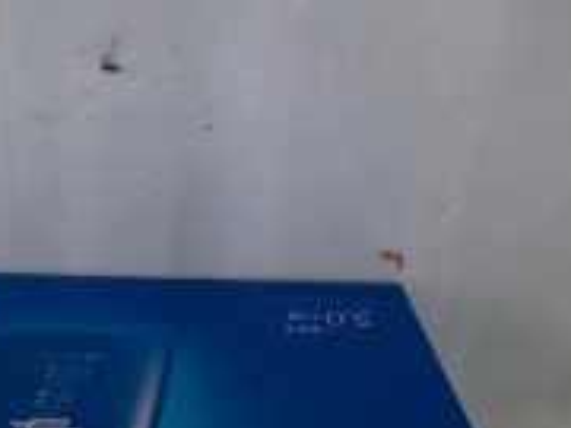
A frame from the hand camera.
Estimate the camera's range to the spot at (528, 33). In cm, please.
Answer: Approximately 25.5 centimetres.
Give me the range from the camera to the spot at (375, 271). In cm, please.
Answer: Approximately 28.5 centimetres.
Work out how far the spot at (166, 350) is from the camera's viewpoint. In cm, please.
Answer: Approximately 23.0 centimetres.
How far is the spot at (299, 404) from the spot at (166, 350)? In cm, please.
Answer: Approximately 4.9 centimetres.
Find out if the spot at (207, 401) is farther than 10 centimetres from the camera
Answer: Yes.
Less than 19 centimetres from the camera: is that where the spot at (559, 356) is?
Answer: No.
